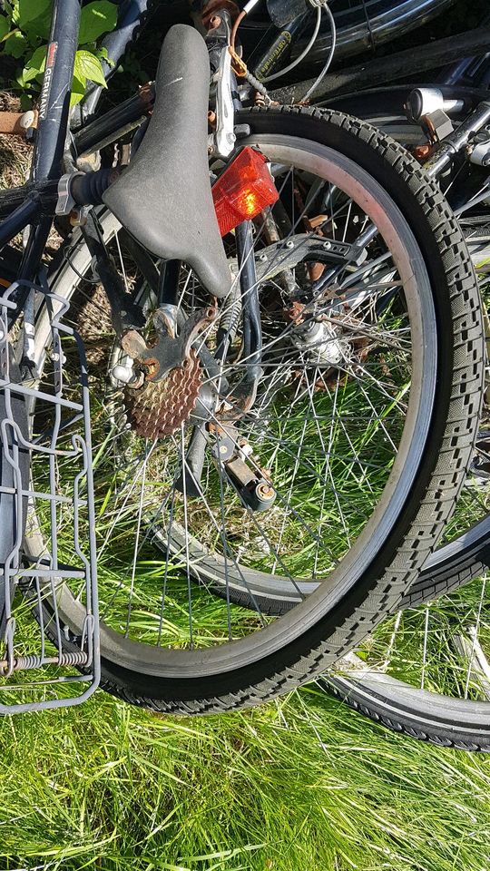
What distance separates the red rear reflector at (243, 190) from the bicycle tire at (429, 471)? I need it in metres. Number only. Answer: 0.342
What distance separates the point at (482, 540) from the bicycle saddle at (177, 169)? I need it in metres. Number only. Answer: 0.604
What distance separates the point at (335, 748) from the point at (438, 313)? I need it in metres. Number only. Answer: 0.644
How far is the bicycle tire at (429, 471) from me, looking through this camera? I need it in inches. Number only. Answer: 38.4
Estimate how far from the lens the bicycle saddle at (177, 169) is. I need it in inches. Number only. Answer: 38.9
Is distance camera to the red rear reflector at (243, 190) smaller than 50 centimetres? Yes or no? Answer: no
